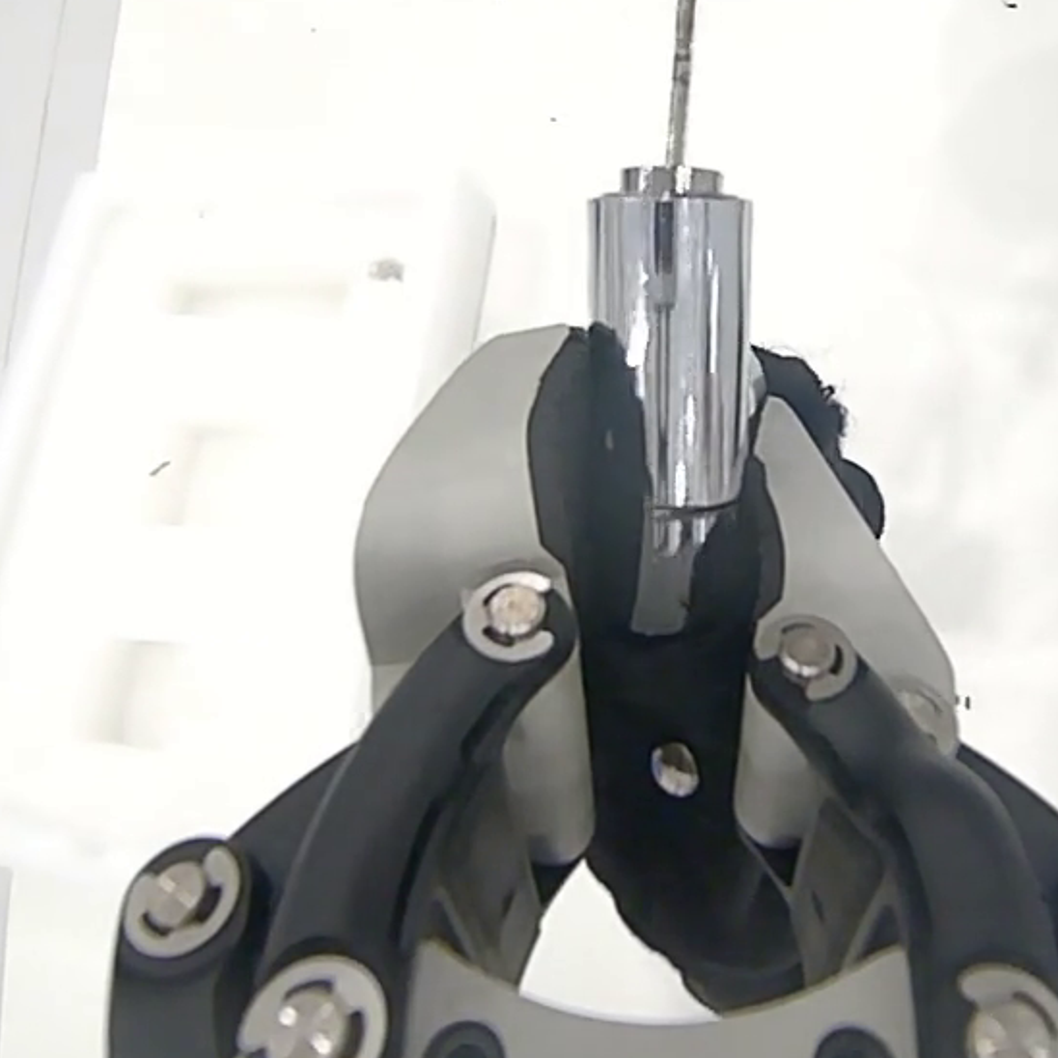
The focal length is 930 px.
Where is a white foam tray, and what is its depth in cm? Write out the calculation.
Pixel: (149, 655)
Edges: (89, 879), (286, 196)
Span in pixels = √((286 − 89)² + (879 − 196)²) = 711 px
Physical span ≈ 28.7 cm
Depth = focal length × physical span ÷ span in pixels = 930 × 28.7 ÷ 711 = 37.5 cm
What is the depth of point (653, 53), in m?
0.455
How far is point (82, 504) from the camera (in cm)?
38.9
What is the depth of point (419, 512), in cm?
9.5
